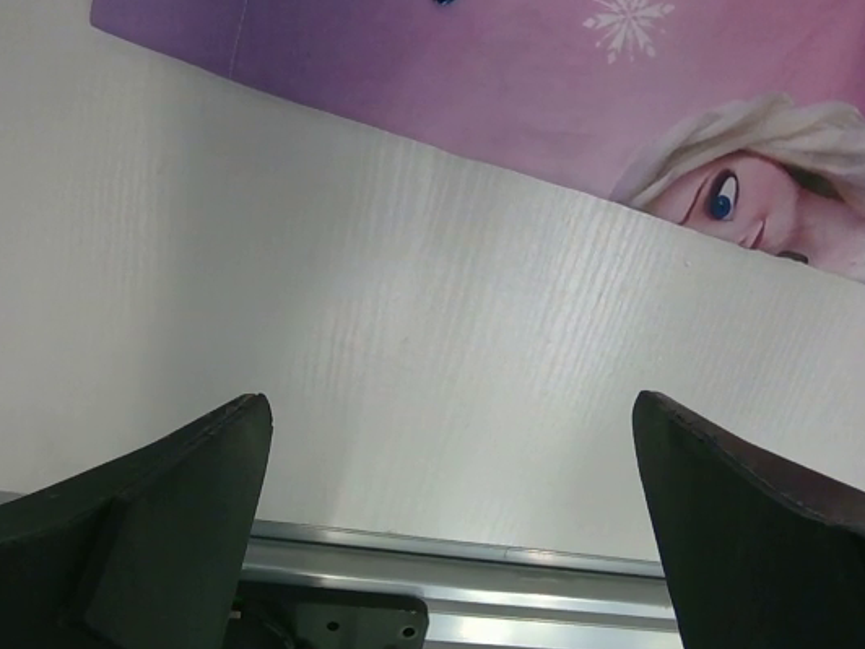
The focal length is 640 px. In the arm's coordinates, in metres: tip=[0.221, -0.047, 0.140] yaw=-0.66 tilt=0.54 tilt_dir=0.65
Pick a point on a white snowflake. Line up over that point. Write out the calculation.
White snowflake: at (630, 15)
Where the gripper would land: (407, 269)
Gap right in the picture: about 0.086 m
Gap up in the picture: about 0.097 m
Picture right, in the arm's axes = (cos(yaw), sin(yaw)) = (cos(-0.66), sin(-0.66)) = (0.790, -0.613)
Picture up, in the arm's axes = (-sin(yaw), cos(yaw)) = (0.613, 0.790)
Move = gap right * picture right + gap up * picture up = 0.086 * (0.790, -0.613) + 0.097 * (0.613, 0.790) = (0.127, 0.024) m
Target = tip + move = (0.221, -0.047) + (0.127, 0.024) = (0.348, -0.023) m
Distance to move = sqrt(0.127^2 + 0.024^2) = 0.129 m
Lined up before moving (within 0.02 m)? 0.129 >= 0.02, so no
